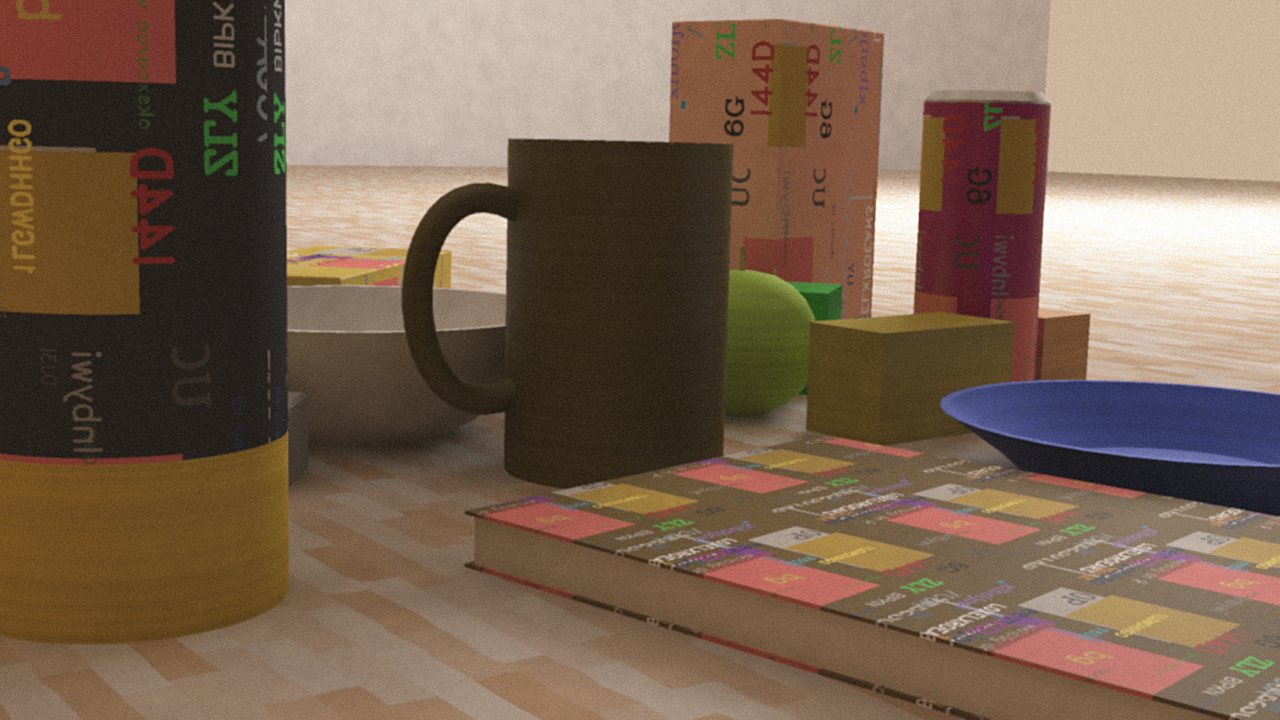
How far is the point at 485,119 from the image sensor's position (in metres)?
4.612

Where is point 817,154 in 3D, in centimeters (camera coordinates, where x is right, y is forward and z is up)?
(8.6, 76.5, 10.0)

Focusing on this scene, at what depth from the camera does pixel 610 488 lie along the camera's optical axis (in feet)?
1.442

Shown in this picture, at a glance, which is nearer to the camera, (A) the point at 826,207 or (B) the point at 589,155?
(B) the point at 589,155

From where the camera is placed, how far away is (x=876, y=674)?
328 millimetres

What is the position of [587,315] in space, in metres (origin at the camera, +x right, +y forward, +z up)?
(-0.016, 0.494, 0.014)

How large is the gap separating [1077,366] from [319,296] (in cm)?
34.4

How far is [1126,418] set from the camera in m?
0.588

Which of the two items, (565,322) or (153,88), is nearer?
(153,88)

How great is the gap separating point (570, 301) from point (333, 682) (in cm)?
19.5

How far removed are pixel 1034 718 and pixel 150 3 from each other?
9.06 inches

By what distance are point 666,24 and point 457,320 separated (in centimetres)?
441.7

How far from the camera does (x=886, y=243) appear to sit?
1709mm

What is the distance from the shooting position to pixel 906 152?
5633 millimetres

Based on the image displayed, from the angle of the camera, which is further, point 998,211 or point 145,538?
point 998,211

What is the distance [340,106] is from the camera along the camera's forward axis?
4.340 m

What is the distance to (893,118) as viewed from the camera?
18.287 feet
